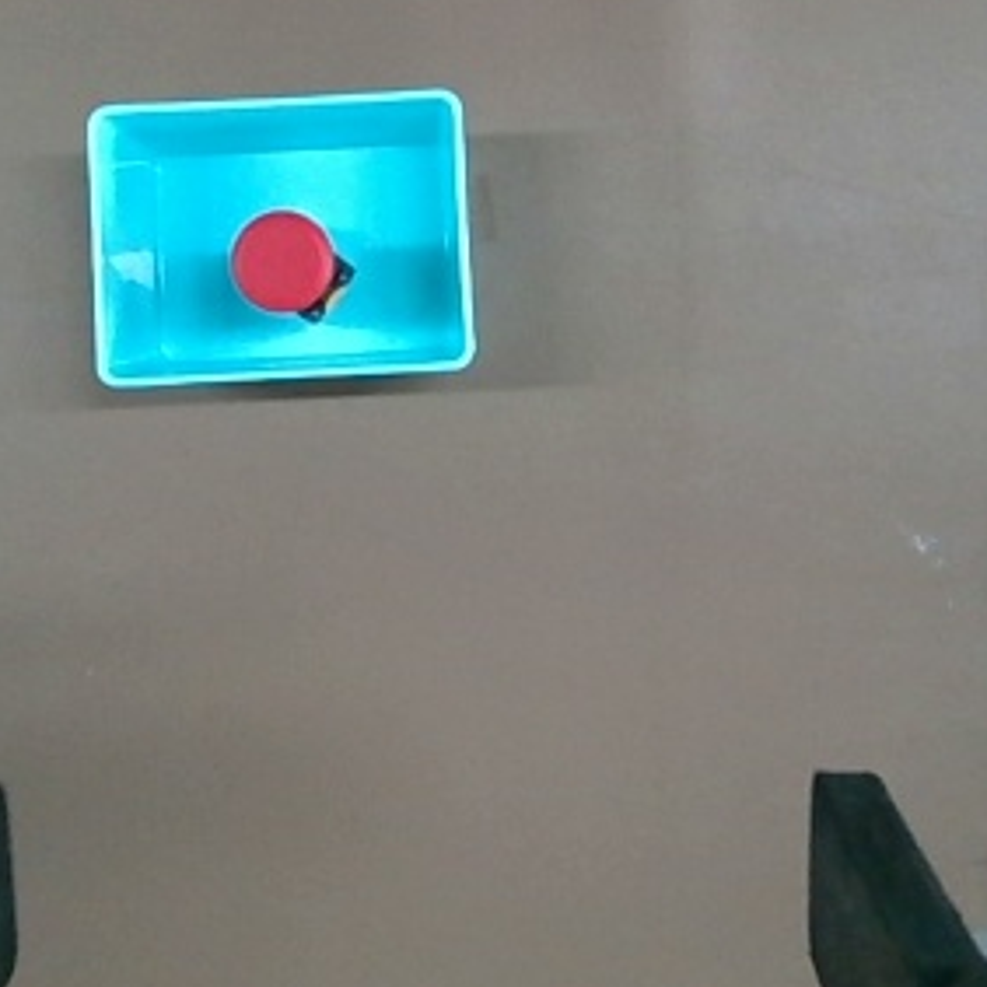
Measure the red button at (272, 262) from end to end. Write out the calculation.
Physical span: about 3.8 cm
Endpoints: (232, 262), (334, 262)
Span in pixels = 334 - 232 = 102 px
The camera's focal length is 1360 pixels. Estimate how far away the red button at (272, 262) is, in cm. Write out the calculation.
Distance = focal length * physical span / span in pixels = 1360 * 3.8 / 102 = 50.7 cm
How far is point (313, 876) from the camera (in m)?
0.572
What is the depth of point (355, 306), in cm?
58.7
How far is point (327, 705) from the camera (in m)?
0.576
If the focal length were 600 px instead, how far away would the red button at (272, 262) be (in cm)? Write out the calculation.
Distance = focal length * physical span / span in pixels = 600 * 3.8 / 102 = 22.4 cm
